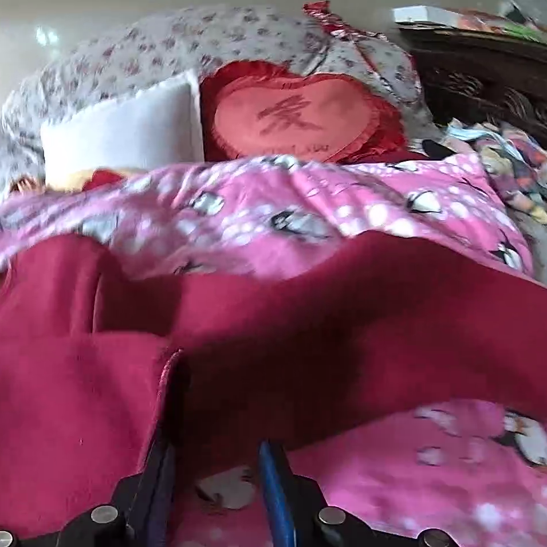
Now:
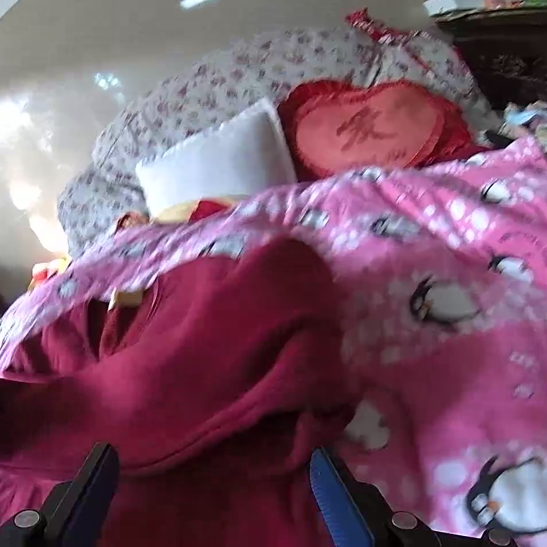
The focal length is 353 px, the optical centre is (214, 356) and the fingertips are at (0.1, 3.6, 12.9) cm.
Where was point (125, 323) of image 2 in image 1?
out of view
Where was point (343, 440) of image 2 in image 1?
[196, 493]
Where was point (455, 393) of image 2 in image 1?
[347, 453]
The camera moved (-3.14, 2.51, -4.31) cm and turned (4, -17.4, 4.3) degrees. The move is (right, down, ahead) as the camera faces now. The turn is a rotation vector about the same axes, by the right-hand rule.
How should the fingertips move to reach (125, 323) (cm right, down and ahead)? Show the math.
In image 1: out of view, so can't triangulate
Depth by eye ≈ 34.1 cm
Right of the camera ≈ -8.8 cm
Down from the camera ≈ -3.2 cm
From the fingertips = (right, down, depth) - fingertips = (-8.8, -3.2, 34.1) - (0.1, 3.6, 12.9) = (-8.9, -6.8, 21.2) cm
Would closing now pinch that exact spot? no
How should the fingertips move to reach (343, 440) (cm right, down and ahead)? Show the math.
In image 1: (196, 493)
Lens distortion: small
Without the rotation = (196, 493) rotated by (-4, 17.4, -4.3) degrees = (319, 525)
Shift in y = 525 - 440 = 85 px
Pixels from centre = 525 - 356 = 169 px
Depth = (focal length * move down - pixels from centre * move ahead) / shift = (353 * 2.51 - 169 * (-4.31)) / 85 = (886.03 - (-728.39)) / 85 = 1614.42 / 85 = 19.0 cm
Right of the camera ≈ 7.4 cm
Down from the camera ≈ 4.8 cm
From the fingertips = (right, down, depth) - fingertips = (7.4, 4.8, 19.0) - (0.1, 3.6, 12.9) = (7.3, 1.2, 6.1) cm
Would closing now pinch that exact spot? no
